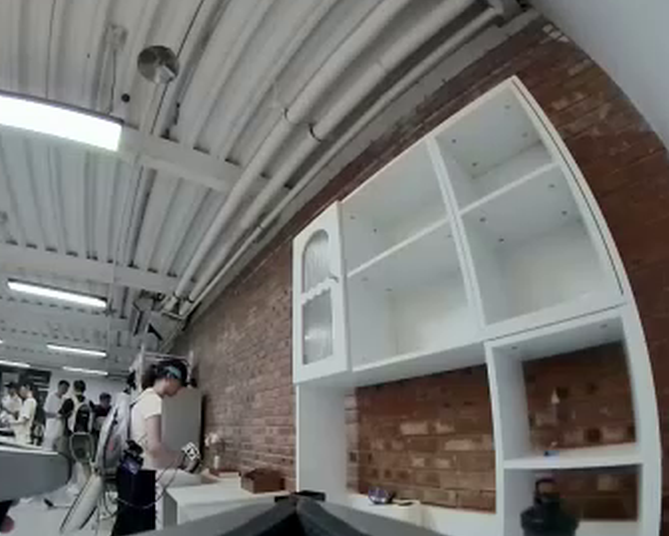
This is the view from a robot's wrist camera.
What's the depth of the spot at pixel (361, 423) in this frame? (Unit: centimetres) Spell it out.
one hundred eleven centimetres
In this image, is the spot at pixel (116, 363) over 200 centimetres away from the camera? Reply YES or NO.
YES
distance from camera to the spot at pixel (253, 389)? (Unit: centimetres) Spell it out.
one hundred ninety centimetres
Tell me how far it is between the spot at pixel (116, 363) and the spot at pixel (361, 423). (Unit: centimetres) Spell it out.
four hundred three centimetres
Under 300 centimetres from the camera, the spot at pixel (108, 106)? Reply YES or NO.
YES
